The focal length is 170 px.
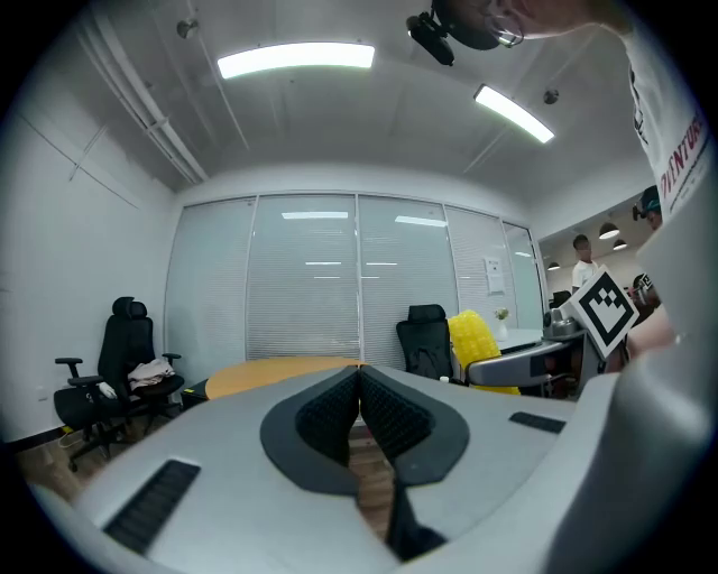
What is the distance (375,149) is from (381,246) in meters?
1.44

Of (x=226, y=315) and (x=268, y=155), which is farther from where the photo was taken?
(x=268, y=155)

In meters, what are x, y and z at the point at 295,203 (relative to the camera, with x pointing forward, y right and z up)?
(1.654, -0.669, 0.874)

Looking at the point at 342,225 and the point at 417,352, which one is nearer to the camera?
the point at 417,352

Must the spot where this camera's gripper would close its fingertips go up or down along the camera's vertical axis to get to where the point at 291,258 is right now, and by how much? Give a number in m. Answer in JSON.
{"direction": "up", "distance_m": 0.308}

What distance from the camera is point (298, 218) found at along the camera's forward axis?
1632 mm

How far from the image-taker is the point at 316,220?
1.65m

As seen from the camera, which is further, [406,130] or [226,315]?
[406,130]

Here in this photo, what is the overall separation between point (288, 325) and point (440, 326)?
1.42 m

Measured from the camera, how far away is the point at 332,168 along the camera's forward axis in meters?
1.78

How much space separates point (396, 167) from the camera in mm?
1911

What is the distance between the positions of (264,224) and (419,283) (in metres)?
1.71

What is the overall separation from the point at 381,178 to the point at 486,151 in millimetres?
1508

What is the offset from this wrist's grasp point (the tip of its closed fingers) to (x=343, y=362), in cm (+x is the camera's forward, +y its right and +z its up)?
(109.6, -11.6, -53.5)

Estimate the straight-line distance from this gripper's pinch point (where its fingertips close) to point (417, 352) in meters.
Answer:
1.40

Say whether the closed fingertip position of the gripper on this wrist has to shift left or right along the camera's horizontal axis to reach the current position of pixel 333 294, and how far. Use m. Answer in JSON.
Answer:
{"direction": "left", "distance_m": 0.234}

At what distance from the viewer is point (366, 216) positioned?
1724 mm

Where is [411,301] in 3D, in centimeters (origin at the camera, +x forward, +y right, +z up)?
(163.6, 52.7, -16.2)

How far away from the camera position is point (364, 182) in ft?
5.91

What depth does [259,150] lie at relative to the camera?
1.70m

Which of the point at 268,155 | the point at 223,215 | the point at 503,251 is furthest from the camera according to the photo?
the point at 503,251

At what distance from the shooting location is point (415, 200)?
184.0cm

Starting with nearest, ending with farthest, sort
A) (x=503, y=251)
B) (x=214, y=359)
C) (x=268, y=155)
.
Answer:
(x=214, y=359) < (x=268, y=155) < (x=503, y=251)

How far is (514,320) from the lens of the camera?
181.7cm

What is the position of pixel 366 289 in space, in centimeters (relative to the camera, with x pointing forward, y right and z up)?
(159.5, 7.7, -4.7)

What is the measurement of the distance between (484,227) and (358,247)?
1.82 meters

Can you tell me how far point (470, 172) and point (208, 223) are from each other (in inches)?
146.52
